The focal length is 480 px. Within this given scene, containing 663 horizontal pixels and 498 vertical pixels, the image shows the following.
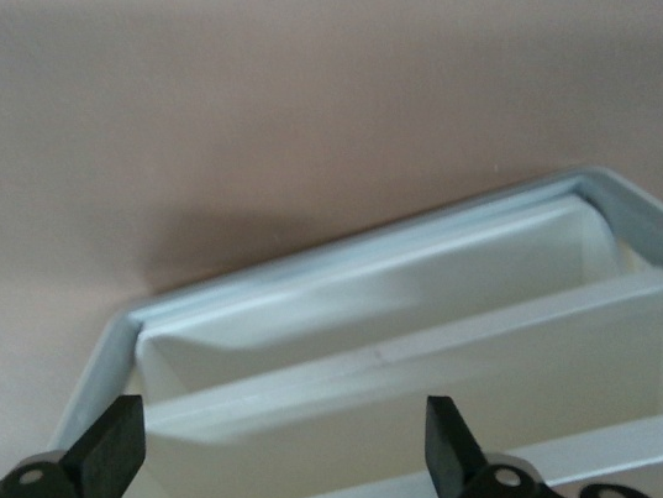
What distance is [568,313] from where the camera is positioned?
189mm

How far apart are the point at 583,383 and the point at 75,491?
19.4 centimetres

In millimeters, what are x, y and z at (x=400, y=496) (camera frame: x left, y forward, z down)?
(-21, 150, 77)

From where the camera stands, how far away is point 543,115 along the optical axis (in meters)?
0.238

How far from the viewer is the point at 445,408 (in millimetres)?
141

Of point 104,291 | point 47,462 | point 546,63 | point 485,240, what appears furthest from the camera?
point 104,291

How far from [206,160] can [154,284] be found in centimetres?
8.9

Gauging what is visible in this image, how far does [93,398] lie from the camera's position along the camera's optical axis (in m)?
0.224

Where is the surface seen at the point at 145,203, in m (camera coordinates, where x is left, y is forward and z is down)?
(0.101, 0.254, -0.025)

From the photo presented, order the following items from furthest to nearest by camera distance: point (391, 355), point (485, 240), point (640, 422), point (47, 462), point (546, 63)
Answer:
point (485, 240) → point (546, 63) → point (391, 355) → point (640, 422) → point (47, 462)

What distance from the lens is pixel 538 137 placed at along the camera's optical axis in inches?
9.62

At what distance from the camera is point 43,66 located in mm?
214

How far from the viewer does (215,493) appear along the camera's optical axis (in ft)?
0.785

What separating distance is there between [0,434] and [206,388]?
0.632ft

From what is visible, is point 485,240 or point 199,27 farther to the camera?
point 485,240

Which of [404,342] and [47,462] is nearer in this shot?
[47,462]

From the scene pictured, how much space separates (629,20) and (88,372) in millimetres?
306

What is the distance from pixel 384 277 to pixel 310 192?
60 millimetres

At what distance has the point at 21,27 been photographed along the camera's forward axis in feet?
0.672

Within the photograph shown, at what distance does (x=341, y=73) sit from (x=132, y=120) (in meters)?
0.104

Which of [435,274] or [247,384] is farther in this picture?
[435,274]

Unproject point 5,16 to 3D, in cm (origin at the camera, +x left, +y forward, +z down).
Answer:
(14.3, 20.2, -10.2)

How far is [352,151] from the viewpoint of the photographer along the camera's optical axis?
244mm
